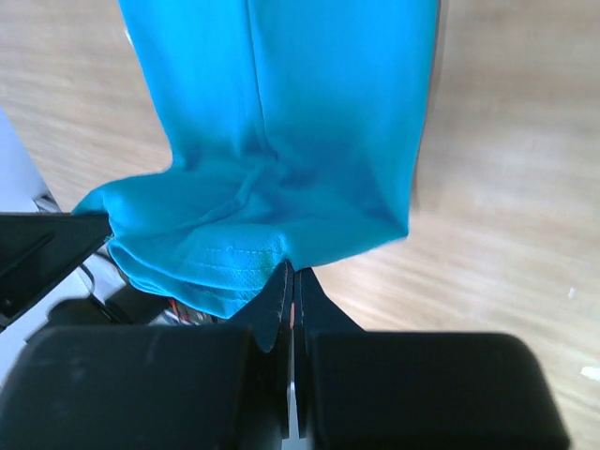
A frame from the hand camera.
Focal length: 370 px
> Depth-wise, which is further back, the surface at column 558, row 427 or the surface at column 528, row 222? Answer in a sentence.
For the surface at column 558, row 427 versus the surface at column 528, row 222, the deeper object is the surface at column 528, row 222.
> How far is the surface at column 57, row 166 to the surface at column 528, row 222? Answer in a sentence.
The surface at column 57, row 166 and the surface at column 528, row 222 are 541 mm apart.
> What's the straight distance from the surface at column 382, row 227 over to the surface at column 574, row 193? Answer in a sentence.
As the crow flies, the surface at column 382, row 227 to the surface at column 574, row 193 is 90 mm.
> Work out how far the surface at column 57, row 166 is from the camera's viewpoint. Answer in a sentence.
Looking through the camera, the surface at column 57, row 166 is about 487 mm away.
